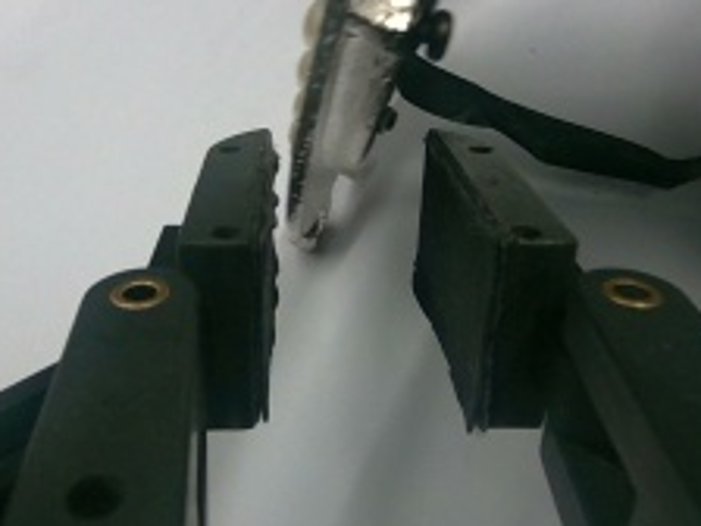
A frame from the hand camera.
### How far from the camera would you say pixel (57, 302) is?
165 millimetres

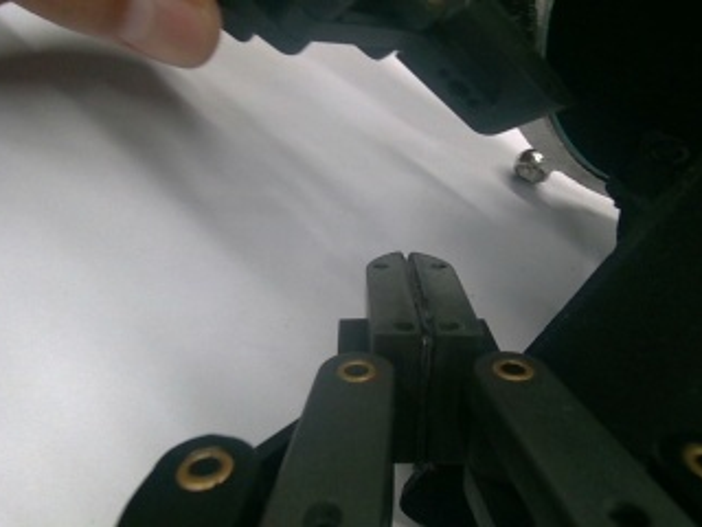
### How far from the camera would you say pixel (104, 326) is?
114 millimetres

